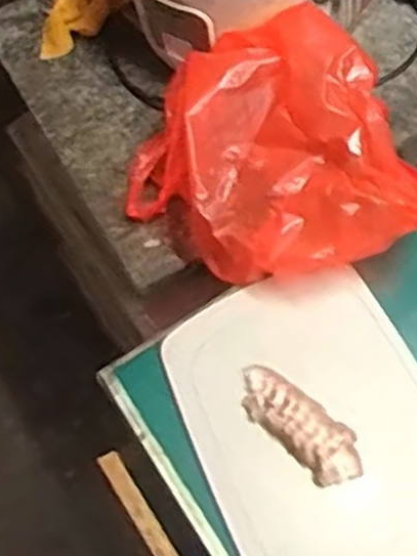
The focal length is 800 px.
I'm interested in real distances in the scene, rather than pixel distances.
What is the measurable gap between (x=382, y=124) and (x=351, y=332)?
0.635 feet

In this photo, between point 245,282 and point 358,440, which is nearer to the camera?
point 358,440

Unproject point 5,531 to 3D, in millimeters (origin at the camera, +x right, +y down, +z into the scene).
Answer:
(-370, 467, 1597)

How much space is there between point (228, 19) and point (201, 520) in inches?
18.53

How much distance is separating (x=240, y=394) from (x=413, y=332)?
178 millimetres

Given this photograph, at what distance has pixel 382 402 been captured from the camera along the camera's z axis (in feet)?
2.317

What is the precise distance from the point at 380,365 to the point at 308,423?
88 mm

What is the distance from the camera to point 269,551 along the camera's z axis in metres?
0.685

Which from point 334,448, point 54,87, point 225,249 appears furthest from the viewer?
point 54,87

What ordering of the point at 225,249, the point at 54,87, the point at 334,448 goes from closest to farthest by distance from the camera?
the point at 334,448, the point at 225,249, the point at 54,87

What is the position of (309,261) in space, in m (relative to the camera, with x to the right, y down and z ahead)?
(0.091, -0.015, 0.714)

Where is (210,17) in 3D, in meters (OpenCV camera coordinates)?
(0.001, -0.264, 0.793)

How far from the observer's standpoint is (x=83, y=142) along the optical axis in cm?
91.3

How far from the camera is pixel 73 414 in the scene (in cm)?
164.6

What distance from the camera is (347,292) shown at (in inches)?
29.59

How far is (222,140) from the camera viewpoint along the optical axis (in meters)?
0.753

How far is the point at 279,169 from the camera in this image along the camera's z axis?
2.433 feet

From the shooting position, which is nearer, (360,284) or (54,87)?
(360,284)

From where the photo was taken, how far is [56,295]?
5.609 ft

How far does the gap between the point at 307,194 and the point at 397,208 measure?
0.270 feet

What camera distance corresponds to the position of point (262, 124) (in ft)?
2.473

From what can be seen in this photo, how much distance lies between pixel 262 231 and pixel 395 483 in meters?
0.250

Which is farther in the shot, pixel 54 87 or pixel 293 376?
pixel 54 87
